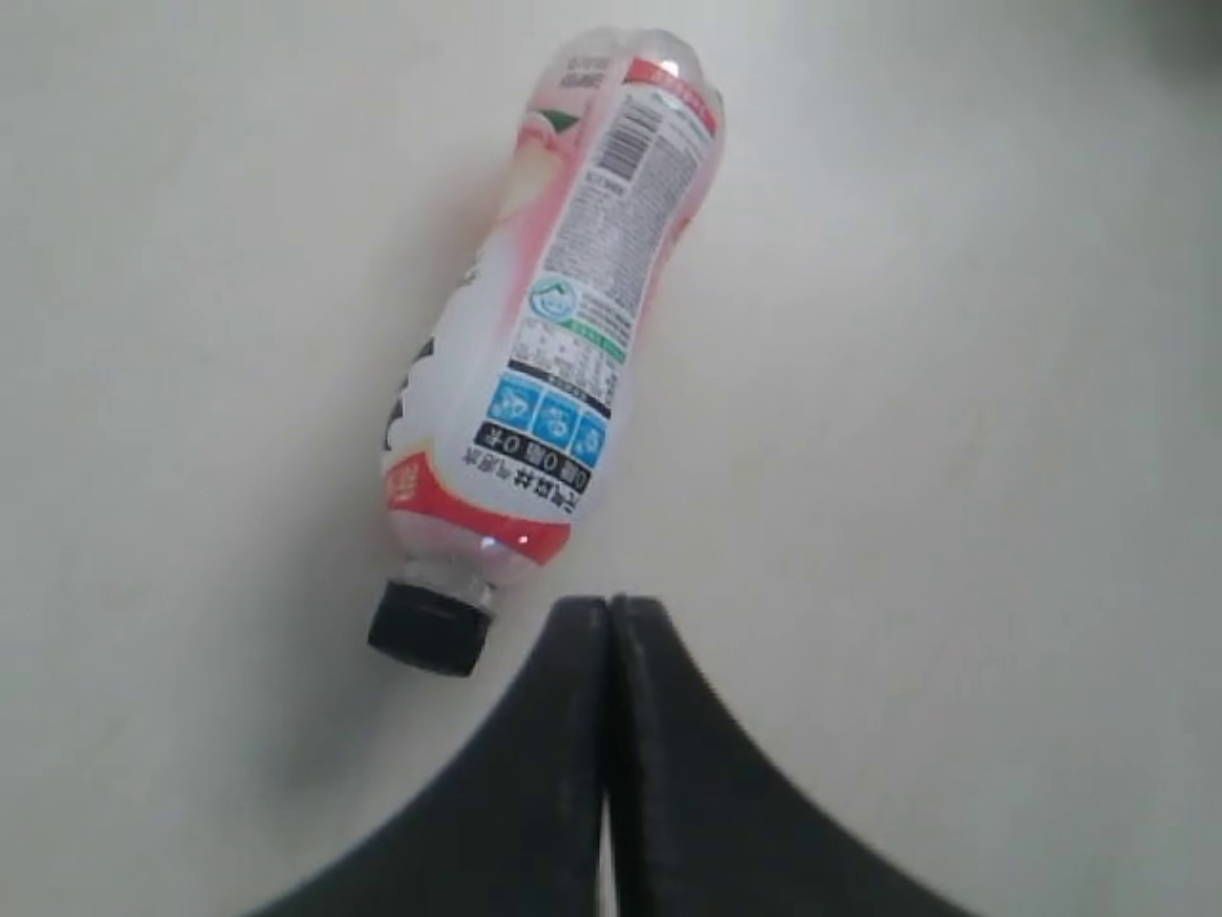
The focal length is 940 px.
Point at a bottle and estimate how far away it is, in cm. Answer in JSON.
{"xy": [543, 365], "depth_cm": 25.2}
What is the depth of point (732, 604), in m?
0.324
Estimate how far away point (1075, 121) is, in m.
0.440
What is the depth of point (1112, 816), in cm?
35.8
